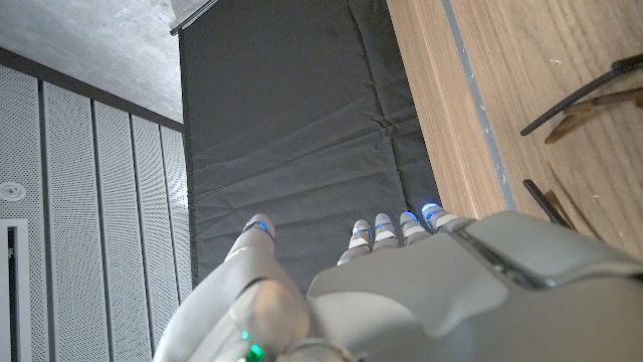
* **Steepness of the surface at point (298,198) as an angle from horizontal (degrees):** 85°
